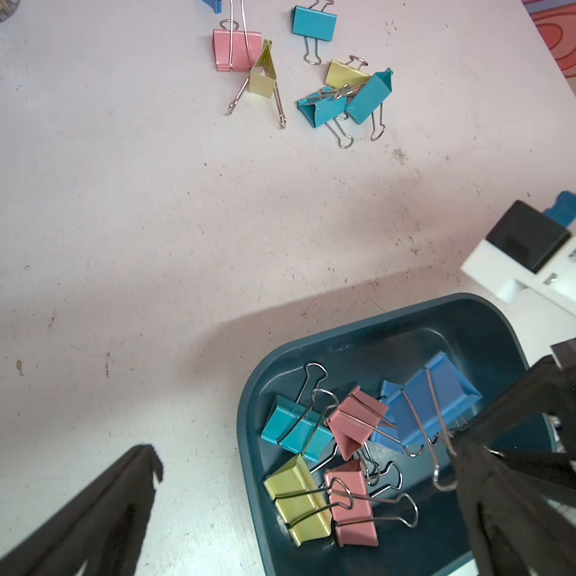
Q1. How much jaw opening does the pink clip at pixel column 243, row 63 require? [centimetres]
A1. 5.1 centimetres

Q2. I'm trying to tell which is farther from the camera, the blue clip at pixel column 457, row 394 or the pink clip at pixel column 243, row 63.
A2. the pink clip

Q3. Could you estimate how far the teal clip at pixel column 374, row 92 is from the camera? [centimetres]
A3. 34.3 centimetres

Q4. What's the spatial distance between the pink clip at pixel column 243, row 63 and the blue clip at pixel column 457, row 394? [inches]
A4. 14.4 inches

